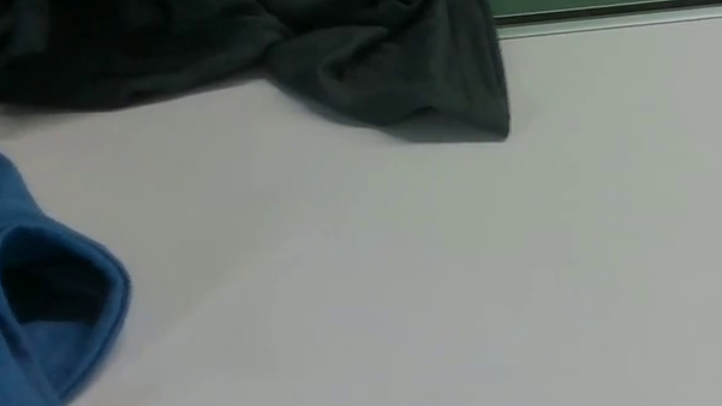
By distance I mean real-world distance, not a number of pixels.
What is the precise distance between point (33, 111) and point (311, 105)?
130 mm

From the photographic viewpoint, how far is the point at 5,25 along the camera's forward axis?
49.9cm

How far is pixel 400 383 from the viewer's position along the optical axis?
1.140 ft

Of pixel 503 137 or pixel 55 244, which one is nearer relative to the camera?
pixel 55 244

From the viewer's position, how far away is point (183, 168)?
1.518 ft

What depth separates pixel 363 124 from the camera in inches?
18.94

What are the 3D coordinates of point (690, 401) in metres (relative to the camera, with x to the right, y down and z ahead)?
(0.101, 0.061, 0.329)

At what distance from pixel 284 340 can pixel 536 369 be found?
8.6 cm

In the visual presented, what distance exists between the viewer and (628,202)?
0.417 meters

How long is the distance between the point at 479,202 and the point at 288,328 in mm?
99

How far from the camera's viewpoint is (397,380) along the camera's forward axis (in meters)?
0.349

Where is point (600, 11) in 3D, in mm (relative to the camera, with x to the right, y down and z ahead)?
(124, -100, 556)

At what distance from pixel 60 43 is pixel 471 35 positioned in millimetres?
189

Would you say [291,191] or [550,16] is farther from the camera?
[550,16]

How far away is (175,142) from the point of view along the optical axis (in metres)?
0.481

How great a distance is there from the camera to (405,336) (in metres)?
0.365

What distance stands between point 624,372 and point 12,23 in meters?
0.313

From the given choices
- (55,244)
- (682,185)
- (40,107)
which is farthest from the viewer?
(40,107)

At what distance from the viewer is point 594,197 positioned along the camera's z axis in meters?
0.422

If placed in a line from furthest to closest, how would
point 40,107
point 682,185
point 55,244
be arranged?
point 40,107, point 682,185, point 55,244

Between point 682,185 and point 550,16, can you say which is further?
point 550,16

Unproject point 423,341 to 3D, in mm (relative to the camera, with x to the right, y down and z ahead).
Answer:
(21, 46, 362)

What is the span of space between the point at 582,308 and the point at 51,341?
0.576 ft
